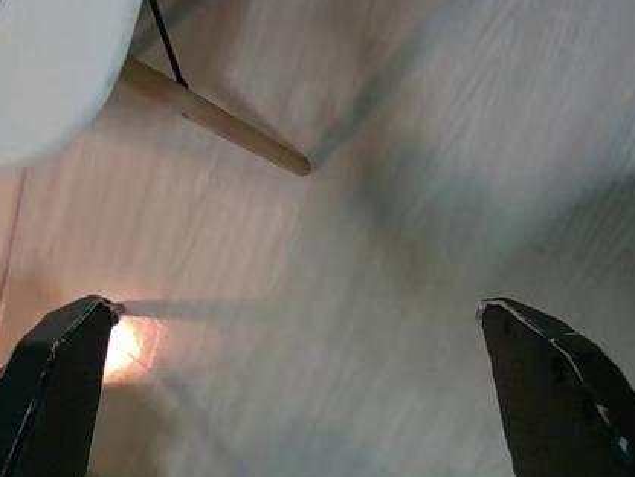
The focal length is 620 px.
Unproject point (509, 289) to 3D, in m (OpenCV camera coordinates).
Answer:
(0.185, 0.050, 0.623)

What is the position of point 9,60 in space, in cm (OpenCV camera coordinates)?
(-18.9, -11.0, 36.4)

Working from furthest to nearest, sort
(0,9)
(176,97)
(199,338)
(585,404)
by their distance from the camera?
(199,338)
(176,97)
(0,9)
(585,404)

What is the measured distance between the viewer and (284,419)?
2.416 ft

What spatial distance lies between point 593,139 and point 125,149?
0.538 m

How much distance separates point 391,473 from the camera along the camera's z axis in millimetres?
689

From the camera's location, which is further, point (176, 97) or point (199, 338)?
point (199, 338)

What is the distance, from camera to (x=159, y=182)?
2.533 feet

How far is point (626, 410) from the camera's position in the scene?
0.079m

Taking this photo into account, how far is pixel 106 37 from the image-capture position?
0.334m

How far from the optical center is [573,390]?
84 millimetres

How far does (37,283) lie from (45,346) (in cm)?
88.3

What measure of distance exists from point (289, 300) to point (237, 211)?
0.122 m

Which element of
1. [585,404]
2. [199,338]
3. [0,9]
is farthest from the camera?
[199,338]

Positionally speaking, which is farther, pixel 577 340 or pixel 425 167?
pixel 425 167

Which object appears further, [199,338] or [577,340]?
[199,338]

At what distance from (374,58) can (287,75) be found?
100 millimetres

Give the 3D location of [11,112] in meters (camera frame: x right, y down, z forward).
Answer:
(-0.185, -0.076, 0.358)

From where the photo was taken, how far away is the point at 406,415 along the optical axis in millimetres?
678

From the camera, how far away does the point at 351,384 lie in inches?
27.49

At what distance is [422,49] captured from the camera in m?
0.629

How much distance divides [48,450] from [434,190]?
58.9cm

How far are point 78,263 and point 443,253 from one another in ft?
1.652
